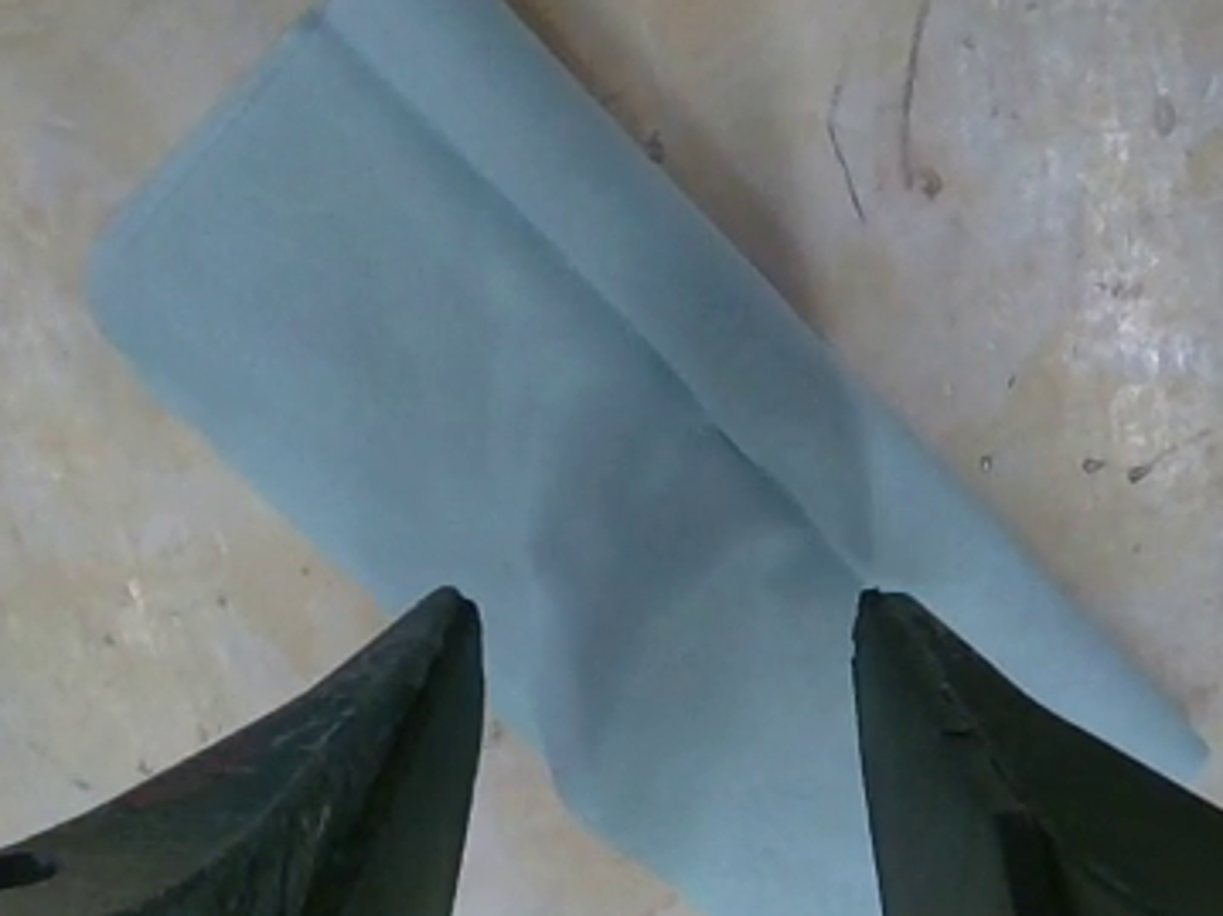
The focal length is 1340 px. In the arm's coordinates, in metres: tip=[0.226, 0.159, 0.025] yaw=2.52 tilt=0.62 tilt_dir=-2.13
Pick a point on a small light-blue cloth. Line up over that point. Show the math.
Small light-blue cloth: pixel (441, 311)
Where the gripper would land: (680, 572)
Gap right in the picture ≈ -0.029 m
Gap up in the picture ≈ 0.031 m
Picture right, in the arm's axes = (cos(yaw), sin(yaw)) = (cos(2.52), sin(2.52)) = (-0.813, 0.582)
Picture up, in the arm's axes = (-sin(yaw), cos(yaw)) = (-0.582, -0.813)
Move = gap right * picture right + gap up * picture up = -0.029 * (-0.813, 0.582) + 0.031 * (-0.582, -0.813) = (0.006, -0.042) m
Goal = tip + move = (0.226, 0.159) + (0.006, -0.042) = (0.232, 0.117) m
Length of the move = sqrt(0.006^2 + (-0.042)^2) = 0.042 m
Already lined up (within 0.02 m)? 0.042 >= 0.02, so no
